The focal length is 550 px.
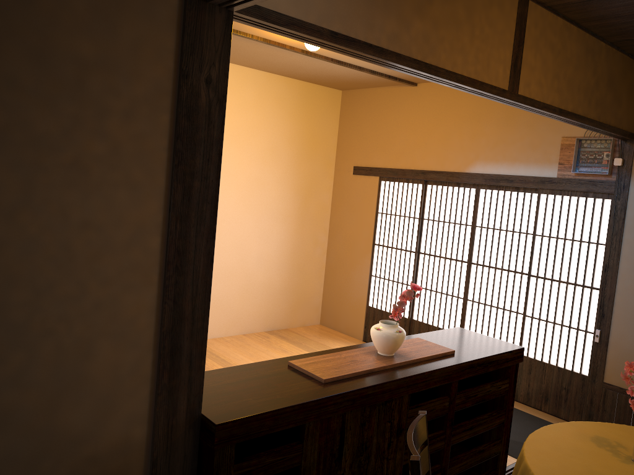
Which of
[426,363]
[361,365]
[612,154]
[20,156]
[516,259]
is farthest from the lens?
[516,259]

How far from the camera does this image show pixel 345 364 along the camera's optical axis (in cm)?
270

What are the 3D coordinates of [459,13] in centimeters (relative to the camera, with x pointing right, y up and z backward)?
(72, 105, -277)

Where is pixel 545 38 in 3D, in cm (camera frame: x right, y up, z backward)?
(140, 112, -335)

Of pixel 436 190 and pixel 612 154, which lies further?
pixel 436 190

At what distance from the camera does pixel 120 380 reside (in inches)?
72.4

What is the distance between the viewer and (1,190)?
155 cm

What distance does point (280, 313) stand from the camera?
6809mm

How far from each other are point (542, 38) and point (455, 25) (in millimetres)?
869

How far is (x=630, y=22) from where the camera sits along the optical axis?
3.44 meters

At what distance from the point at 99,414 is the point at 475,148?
15.1 feet

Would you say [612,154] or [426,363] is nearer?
[426,363]

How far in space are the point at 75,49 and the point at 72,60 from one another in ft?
0.12

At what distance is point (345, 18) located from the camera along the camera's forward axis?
7.50 feet

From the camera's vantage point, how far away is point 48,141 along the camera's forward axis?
1610 millimetres

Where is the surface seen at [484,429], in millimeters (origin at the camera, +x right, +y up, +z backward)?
(987, -1227, -3235)

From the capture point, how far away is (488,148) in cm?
542

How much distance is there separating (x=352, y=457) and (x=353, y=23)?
6.30ft

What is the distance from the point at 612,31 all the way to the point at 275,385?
317cm

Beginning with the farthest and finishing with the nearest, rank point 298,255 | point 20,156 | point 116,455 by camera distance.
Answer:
point 298,255, point 116,455, point 20,156

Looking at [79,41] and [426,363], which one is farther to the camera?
[426,363]

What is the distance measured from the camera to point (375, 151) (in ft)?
21.6

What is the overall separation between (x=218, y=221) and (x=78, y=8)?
178 inches
